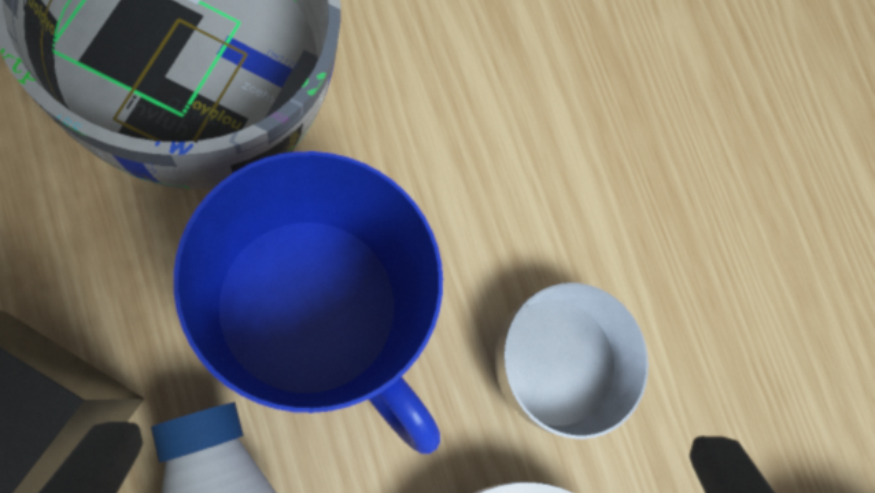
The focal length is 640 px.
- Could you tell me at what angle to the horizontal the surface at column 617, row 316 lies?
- 86°
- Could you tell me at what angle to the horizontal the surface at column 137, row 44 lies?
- 0°
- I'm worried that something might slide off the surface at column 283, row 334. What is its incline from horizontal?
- 0°
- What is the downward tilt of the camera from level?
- 72°
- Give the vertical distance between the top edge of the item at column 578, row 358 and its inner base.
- 2.3 cm
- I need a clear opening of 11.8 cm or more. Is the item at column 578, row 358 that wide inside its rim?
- nope
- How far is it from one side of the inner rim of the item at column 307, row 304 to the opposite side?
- 8.1 cm
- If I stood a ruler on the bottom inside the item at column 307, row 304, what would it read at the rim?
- 6.8 cm
